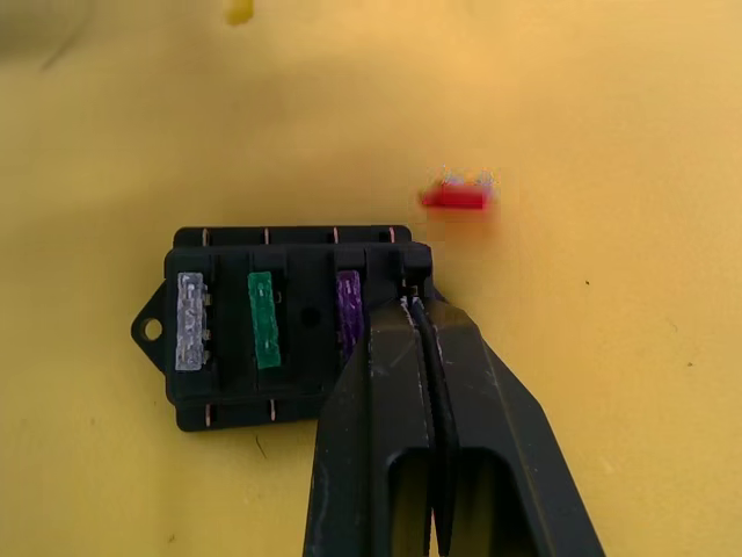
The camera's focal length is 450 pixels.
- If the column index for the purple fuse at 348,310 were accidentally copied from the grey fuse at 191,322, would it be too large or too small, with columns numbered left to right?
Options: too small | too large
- too small
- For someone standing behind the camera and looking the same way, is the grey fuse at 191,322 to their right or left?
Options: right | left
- left
